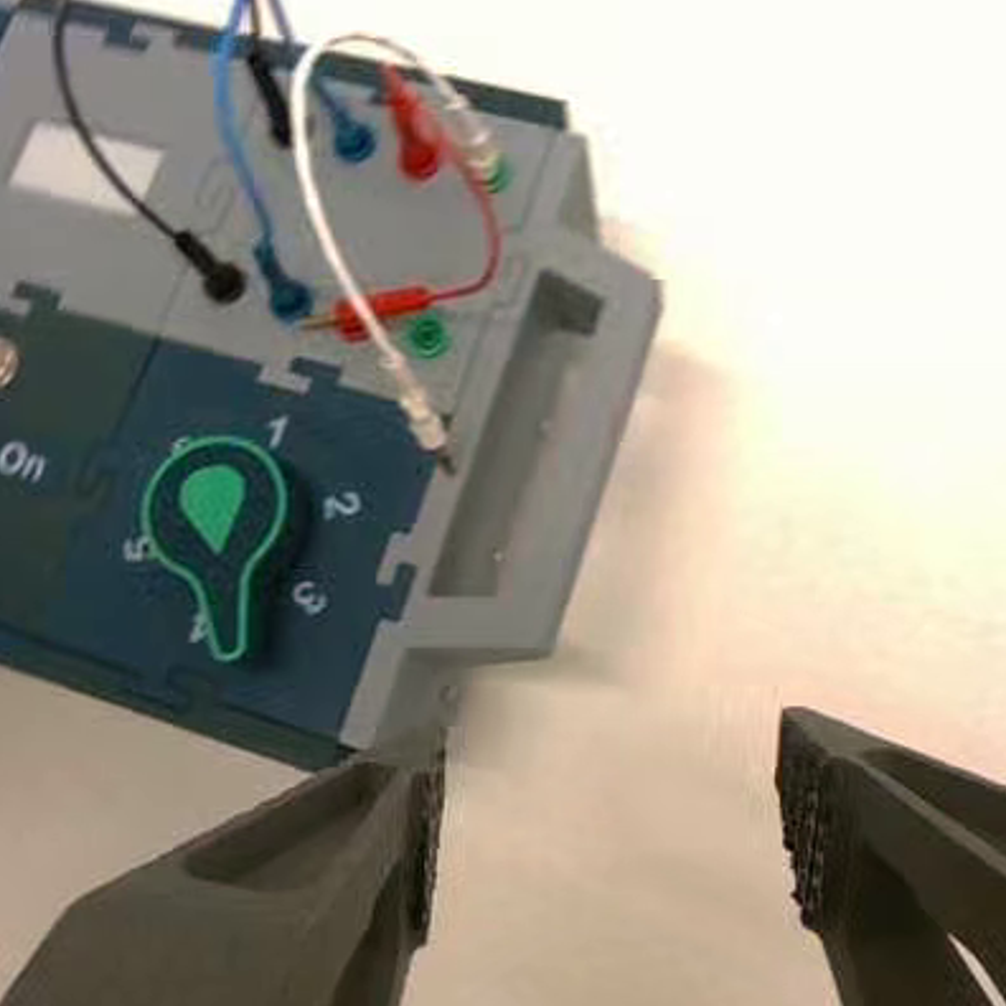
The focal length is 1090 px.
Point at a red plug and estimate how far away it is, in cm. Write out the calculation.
Location: (412, 120)
Endpoints: (403, 78), (425, 177)
Size in the image = √((425 - 403)² + (177 - 78)²) = 101 px
Actual size ≈ 3.2 cm
Depth = focal length × actual size / size in the image = 1090 × 3.2 / 101 = 34.5 cm
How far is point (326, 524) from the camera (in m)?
0.318
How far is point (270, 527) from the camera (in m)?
0.297
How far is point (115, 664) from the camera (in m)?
0.315
